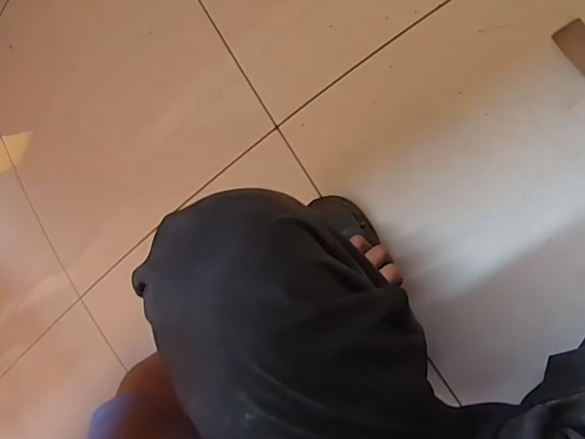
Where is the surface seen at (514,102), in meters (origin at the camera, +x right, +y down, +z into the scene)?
(0.238, -0.127, 0.491)

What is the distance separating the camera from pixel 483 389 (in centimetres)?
60.1

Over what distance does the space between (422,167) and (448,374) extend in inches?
11.16

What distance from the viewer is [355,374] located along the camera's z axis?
27.7 centimetres

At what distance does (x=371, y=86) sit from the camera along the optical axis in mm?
566

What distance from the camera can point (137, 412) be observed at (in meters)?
0.349

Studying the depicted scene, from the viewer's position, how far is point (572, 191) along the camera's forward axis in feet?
1.599

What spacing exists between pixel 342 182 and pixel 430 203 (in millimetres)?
113

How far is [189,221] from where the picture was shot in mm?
276

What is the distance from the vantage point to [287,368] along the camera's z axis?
0.816ft

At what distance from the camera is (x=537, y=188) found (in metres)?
0.504

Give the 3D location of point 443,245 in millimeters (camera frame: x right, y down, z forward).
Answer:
(179, 31, 572)

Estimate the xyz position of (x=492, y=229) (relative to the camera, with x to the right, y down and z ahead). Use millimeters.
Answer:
(227, 13, 538)

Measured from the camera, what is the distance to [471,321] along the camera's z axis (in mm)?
581
